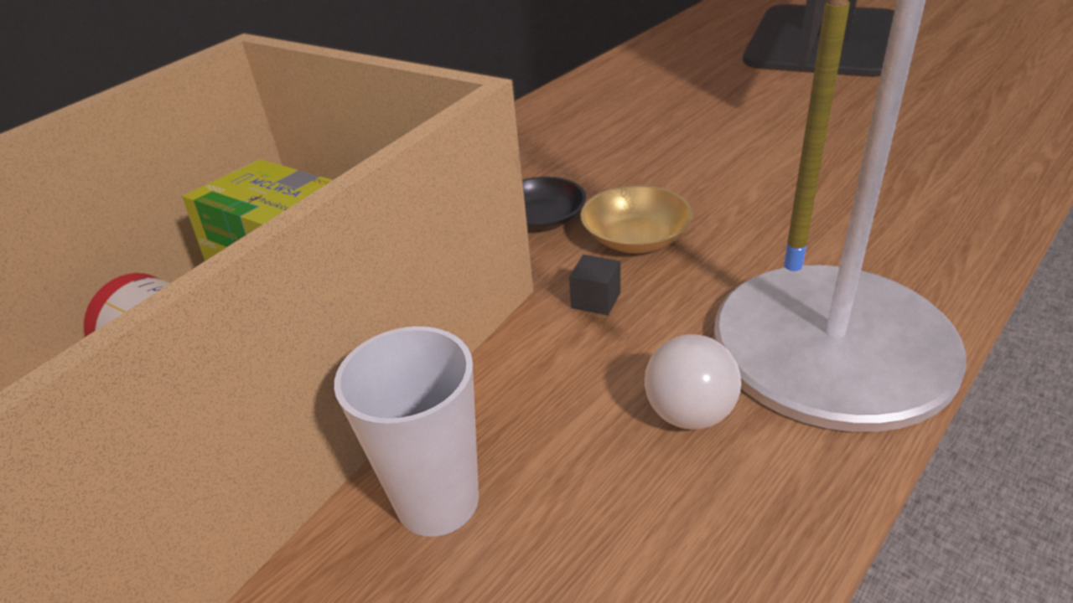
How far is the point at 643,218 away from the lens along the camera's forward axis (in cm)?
63.6

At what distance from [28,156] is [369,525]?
1.060ft

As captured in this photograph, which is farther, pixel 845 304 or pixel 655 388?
pixel 845 304

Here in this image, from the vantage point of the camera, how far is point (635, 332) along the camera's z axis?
52.7cm

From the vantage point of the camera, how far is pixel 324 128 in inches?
22.87

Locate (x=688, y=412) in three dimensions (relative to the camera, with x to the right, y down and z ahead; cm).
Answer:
(8.7, 6.4, 42.2)

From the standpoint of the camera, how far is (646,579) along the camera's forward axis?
37.7 cm

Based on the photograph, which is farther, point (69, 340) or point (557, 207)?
point (557, 207)

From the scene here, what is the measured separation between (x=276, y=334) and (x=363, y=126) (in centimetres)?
24.2

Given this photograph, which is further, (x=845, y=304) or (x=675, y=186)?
(x=675, y=186)

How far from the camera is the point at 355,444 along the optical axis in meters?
0.440

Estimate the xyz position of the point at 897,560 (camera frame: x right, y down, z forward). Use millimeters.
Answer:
(625, 449, 1277)

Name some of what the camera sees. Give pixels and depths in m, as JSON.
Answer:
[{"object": "monitor", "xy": [785, 36], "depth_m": 0.931}, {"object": "cup", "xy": [423, 443], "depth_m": 0.349}]

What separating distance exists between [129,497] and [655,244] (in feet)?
1.285

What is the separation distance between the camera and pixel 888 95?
383mm

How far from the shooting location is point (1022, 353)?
1640 mm

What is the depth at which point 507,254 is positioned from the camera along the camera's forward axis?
52.6 centimetres

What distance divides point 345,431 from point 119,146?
0.902 ft
